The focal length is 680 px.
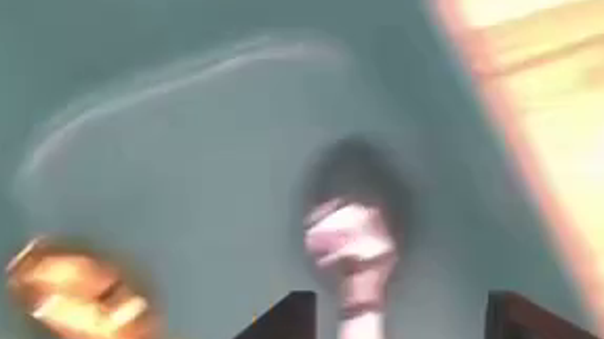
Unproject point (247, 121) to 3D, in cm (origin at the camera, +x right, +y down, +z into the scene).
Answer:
(-2.1, -1.9, 27.8)

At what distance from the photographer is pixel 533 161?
0.276 metres

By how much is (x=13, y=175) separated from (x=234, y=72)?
3.68 inches

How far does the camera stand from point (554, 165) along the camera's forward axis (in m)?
0.275

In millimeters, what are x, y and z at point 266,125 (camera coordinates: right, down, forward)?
(-14, -17, 277)

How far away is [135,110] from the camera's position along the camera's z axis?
27.8 centimetres

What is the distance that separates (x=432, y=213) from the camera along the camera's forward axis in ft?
0.860

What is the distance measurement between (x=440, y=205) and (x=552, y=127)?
0.209ft

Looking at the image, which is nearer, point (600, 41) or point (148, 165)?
point (148, 165)

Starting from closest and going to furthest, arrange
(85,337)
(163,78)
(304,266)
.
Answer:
(85,337), (304,266), (163,78)

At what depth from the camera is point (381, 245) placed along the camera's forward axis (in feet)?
0.850

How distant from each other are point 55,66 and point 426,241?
0.497 feet

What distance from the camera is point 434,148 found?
254mm

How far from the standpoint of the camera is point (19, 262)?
241 millimetres

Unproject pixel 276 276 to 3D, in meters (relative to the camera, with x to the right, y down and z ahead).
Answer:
(-0.009, 0.041, 0.259)

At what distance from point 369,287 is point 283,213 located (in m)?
0.044

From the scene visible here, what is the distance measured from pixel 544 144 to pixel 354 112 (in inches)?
3.14

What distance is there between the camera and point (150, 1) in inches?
9.75

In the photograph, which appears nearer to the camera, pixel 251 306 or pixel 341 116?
pixel 251 306

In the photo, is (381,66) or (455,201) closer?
(455,201)

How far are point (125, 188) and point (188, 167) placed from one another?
25 millimetres

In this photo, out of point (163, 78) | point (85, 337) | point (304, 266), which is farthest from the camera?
point (163, 78)

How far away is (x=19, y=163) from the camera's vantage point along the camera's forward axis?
26.5 cm
